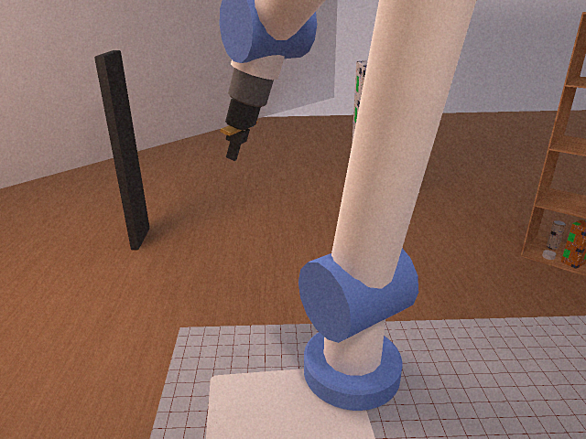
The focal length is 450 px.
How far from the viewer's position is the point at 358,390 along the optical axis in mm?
558

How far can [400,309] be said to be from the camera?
0.554 meters

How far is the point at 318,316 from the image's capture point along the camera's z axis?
0.555m

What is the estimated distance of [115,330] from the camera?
1665 millimetres

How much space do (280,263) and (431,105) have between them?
1.727 meters

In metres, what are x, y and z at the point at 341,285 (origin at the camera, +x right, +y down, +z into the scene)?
(0.054, 0.074, 0.497)

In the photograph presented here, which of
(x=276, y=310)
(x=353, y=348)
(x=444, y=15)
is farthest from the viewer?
(x=276, y=310)

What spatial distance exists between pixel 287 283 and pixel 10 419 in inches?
42.33

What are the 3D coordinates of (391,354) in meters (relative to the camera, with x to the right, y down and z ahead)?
(0.133, 0.184, 0.614)

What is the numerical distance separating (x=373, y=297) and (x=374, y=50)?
0.265 meters

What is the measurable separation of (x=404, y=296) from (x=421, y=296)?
1388mm

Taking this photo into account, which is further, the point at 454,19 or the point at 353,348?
the point at 353,348

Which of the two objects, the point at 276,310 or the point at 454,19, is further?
the point at 276,310

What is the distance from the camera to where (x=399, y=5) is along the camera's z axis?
1.171 ft

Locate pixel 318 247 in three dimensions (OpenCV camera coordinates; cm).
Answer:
(12.4, 13.9, 222.2)

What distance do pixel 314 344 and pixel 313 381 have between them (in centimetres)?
5.9

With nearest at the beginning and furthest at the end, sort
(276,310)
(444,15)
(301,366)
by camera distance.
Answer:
(444,15), (301,366), (276,310)

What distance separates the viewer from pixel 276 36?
62.8cm

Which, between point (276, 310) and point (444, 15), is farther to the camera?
point (276, 310)

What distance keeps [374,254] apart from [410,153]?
0.122 meters

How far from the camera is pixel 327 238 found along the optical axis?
2306 mm

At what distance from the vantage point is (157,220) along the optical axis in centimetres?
249.7

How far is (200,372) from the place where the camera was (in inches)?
24.80
